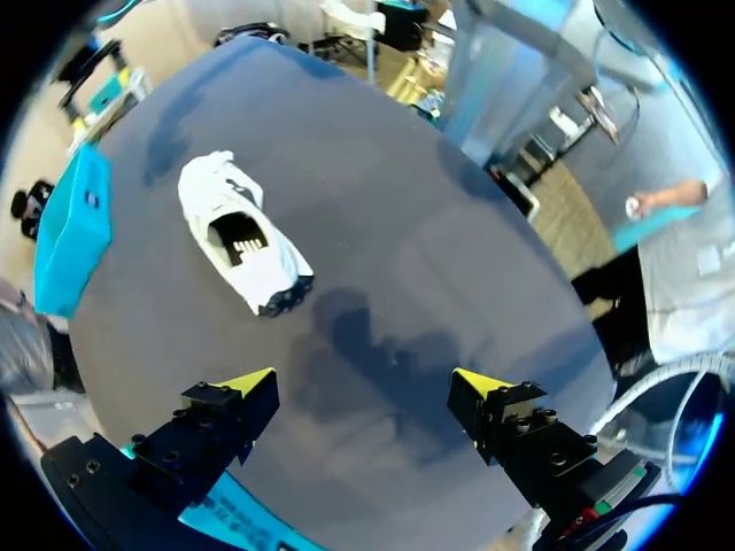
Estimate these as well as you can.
camera range to the point at <408, 454>: 26.5 cm
real distance the point at <252, 428> to the point at <528, 149>: 213.6 cm
camera-to-point at <215, 124> distance: 35.9 cm
point-to-point distance the point at <408, 454>–the point at <333, 271>: 27.0 cm
